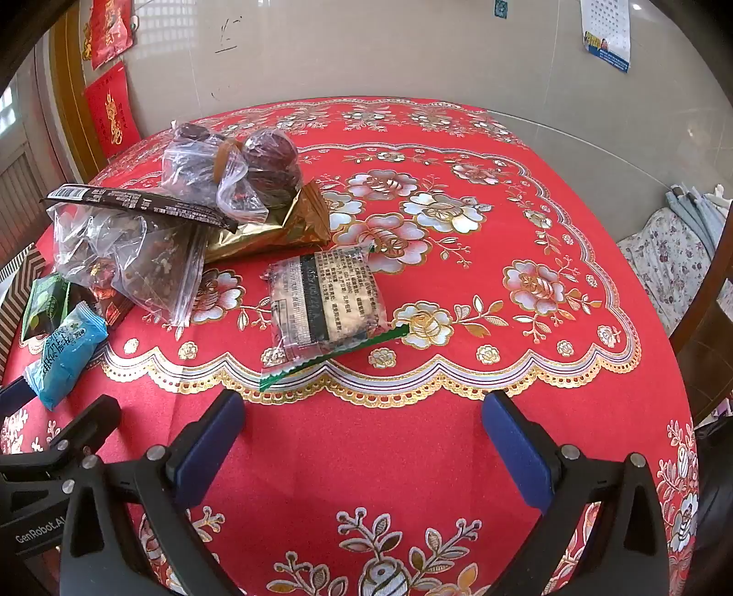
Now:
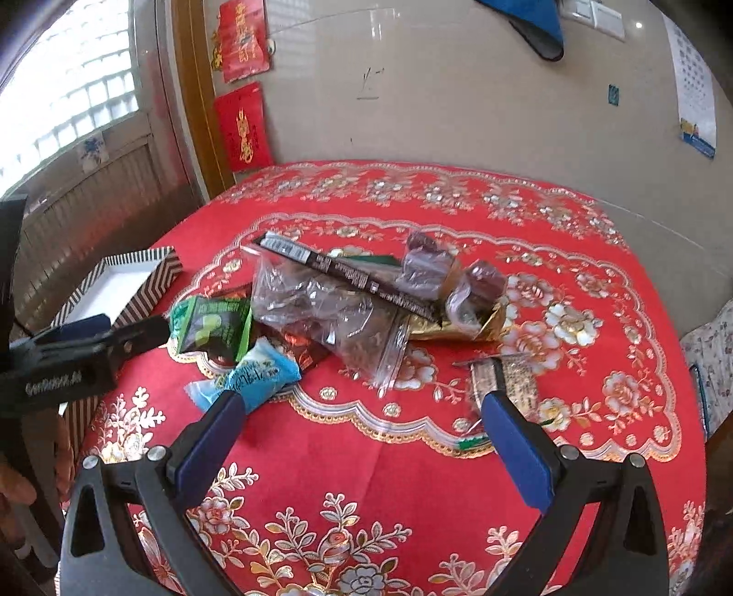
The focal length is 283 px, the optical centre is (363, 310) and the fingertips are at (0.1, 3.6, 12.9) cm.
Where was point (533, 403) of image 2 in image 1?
[366, 305]
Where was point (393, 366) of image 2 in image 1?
[189, 296]
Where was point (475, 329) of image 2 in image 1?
[262, 215]
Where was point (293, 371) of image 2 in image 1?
[101, 329]
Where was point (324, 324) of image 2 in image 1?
[115, 265]
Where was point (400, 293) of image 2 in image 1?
[177, 203]
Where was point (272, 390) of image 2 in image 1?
[86, 356]
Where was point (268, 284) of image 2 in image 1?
[60, 237]
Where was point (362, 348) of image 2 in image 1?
[148, 280]
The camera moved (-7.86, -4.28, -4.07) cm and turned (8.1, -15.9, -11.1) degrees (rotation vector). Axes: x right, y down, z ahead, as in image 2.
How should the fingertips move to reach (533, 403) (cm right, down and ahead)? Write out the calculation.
Match in image 1: (366, 305)
Lens distortion: too large to triangulate
Depth ≈ 15.3 cm
Right of the camera ≈ 11.0 cm
Down from the camera ≈ 6.1 cm
Offset = (right, down, depth) − fingertips = (11.0, 6.1, 15.3) − (0.1, 3.6, 12.9) = (10.9, 2.5, 2.4) cm
Is that point where the fingertips would close? no
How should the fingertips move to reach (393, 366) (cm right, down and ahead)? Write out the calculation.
Match in image 1: (189, 296)
Lens distortion: too large to triangulate
Depth ≈ 20.4 cm
Right of the camera = (x − centre x) × depth / focal length = (393 − 363) × 20.4 / 283 = 2.2 cm
Down from the camera = (y − centre y) × depth / focal length = (366 − 310) × 20.4 / 283 = 4.0 cm
Offset = (right, down, depth) − fingertips = (2.2, 4.0, 20.4) − (0.1, 3.6, 12.9) = (2.1, 0.4, 7.5) cm
Is that point where the fingertips would close? no
